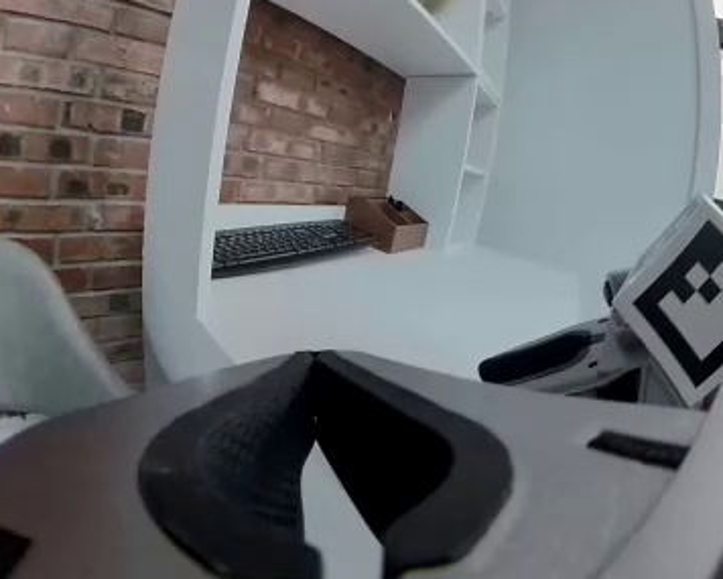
Input: Need depth of pixel [86, 106] from the camera. Answer in a sentence.
Output: The picture puts pixel [86, 106] at a depth of 31.3 centimetres.
Input: How far off is pixel [464, 147] from whoever took this picture? Answer in a sentence.
Output: In camera coordinates, pixel [464, 147] has a depth of 77.5 centimetres.
Input: Estimate the distance between the camera and pixel [43, 147]. Answer in a sentence.
Output: The camera depth at pixel [43, 147] is 29.0 centimetres.
